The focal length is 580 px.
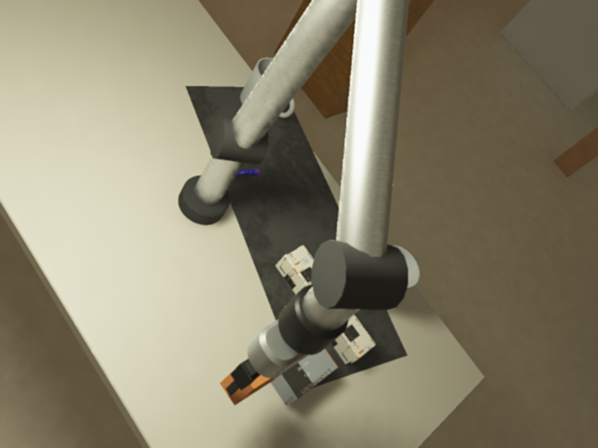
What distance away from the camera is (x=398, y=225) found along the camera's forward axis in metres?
2.407

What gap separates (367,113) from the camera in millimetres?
507

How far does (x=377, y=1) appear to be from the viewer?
0.508 m

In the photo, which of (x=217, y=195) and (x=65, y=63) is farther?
(x=65, y=63)

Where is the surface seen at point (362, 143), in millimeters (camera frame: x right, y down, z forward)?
(55, -71, 508)

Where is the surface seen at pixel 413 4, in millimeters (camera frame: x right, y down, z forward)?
(412, -793, 2085)

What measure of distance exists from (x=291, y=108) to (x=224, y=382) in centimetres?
58.2

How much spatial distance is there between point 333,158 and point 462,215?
66.9 cm

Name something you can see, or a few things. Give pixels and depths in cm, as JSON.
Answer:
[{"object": "box", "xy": [303, 376], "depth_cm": 83.4}]

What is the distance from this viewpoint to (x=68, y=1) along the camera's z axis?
1063 mm

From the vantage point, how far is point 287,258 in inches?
36.79

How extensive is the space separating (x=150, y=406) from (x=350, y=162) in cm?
45.3

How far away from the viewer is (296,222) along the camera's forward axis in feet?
3.390

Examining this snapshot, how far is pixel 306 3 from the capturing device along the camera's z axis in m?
2.392

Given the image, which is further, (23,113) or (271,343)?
(23,113)

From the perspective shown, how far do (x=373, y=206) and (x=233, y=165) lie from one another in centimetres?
37.6

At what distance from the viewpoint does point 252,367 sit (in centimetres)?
61.1
